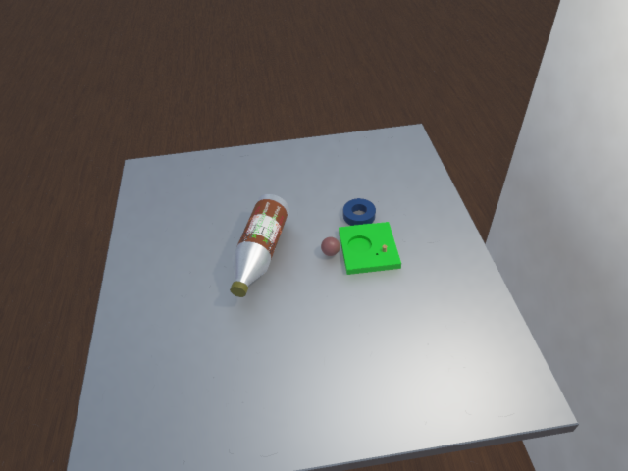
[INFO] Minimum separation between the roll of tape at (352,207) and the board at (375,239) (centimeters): 0.7
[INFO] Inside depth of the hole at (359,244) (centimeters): 0.8
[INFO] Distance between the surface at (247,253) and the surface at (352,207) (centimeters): 26.2
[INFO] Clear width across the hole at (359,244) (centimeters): 4.6
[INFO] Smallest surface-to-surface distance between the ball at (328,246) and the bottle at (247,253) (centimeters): 8.2
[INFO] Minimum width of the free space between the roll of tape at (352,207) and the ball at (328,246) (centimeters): 6.6
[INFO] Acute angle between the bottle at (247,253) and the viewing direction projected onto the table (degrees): 16
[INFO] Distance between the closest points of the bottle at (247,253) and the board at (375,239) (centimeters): 10.6
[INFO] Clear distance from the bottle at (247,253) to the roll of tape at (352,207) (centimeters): 11.1
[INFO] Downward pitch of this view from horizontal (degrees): 47
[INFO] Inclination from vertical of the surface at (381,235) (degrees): 90
